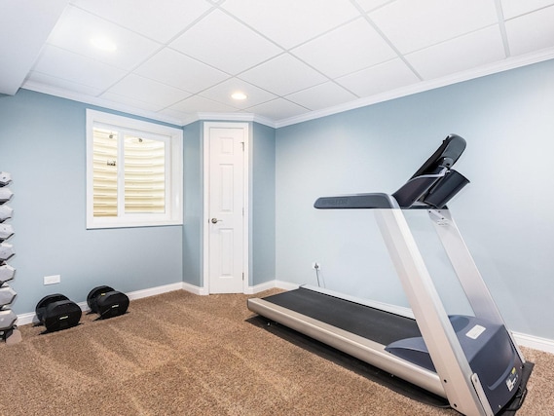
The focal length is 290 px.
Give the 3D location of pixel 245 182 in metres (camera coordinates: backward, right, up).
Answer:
(-3.93, -0.41, 0.34)

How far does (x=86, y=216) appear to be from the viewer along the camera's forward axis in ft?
10.8

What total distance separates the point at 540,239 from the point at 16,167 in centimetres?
461

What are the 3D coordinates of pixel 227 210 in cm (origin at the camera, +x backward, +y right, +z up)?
(-393, -65, -4)

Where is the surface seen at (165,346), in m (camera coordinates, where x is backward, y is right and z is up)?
(-2.41, -0.90, -1.12)

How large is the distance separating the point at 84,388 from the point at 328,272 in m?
2.53

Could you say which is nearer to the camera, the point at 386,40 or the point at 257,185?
the point at 386,40

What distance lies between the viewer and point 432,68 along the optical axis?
2522 mm

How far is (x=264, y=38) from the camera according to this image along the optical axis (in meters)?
2.13

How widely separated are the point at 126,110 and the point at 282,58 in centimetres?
219

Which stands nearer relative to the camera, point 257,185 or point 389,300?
point 389,300

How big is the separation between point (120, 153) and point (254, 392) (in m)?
3.18

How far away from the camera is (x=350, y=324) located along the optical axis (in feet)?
7.72

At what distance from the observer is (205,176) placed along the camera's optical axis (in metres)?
3.86

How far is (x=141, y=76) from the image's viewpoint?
2.76 m

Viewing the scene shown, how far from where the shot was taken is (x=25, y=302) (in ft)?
9.62

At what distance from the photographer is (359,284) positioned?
3286mm

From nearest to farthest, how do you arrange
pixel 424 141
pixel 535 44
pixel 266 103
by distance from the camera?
pixel 535 44 → pixel 424 141 → pixel 266 103

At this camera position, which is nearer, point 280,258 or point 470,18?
point 470,18

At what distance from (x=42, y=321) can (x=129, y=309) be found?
0.77m

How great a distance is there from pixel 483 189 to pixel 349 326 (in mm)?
1659

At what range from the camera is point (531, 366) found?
6.20ft

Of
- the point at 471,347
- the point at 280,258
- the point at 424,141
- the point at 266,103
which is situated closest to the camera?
the point at 471,347
